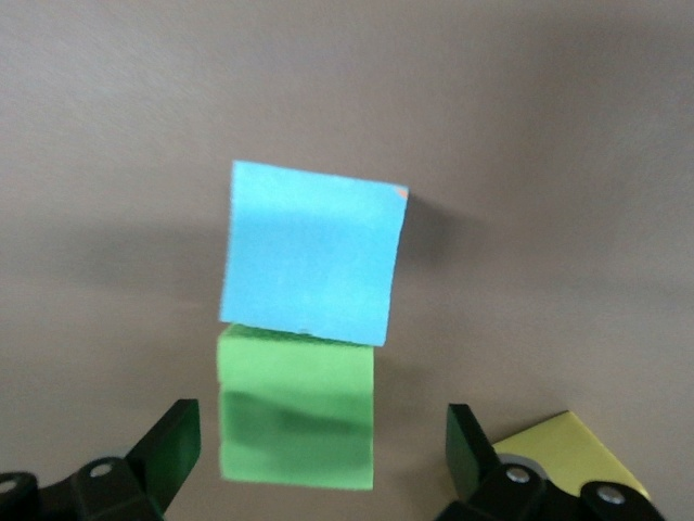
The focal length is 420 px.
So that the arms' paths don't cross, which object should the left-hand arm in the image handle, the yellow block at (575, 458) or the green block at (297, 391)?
the green block
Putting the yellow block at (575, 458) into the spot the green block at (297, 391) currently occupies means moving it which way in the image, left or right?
left
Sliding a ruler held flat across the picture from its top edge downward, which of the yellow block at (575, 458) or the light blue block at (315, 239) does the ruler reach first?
the light blue block
